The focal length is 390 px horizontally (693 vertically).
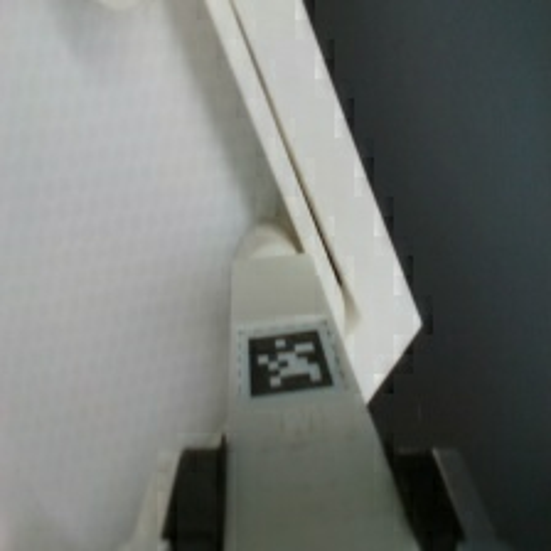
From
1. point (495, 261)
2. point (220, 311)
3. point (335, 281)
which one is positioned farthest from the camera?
point (495, 261)

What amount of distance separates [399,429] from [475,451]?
4.7 cm

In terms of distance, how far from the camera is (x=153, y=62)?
6.44 inches

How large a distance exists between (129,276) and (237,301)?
0.280ft

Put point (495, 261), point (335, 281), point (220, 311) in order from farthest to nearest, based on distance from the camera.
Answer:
point (495, 261)
point (220, 311)
point (335, 281)

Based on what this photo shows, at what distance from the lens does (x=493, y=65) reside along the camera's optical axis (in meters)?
0.187

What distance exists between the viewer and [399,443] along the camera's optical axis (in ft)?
0.685

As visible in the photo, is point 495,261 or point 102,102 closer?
point 102,102

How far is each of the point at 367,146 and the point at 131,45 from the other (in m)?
0.107

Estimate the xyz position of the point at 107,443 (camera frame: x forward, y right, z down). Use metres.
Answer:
(0.183, -0.081, 0.046)

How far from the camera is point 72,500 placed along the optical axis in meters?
0.184

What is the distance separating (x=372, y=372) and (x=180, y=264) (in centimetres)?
9.0

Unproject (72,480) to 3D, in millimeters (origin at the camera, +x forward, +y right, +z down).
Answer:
(183, -97, 55)

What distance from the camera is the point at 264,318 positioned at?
10.3cm

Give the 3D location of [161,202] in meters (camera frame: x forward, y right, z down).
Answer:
(0.172, -0.052, -0.017)

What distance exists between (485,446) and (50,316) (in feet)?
0.736

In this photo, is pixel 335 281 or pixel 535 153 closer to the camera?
pixel 335 281

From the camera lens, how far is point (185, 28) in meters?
0.163

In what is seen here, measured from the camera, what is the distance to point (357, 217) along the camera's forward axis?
15.8 centimetres

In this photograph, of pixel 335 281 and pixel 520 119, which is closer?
pixel 335 281

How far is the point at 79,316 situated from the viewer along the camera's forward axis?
173 mm

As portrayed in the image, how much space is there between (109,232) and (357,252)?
10.7 cm

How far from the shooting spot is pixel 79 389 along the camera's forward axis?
177mm
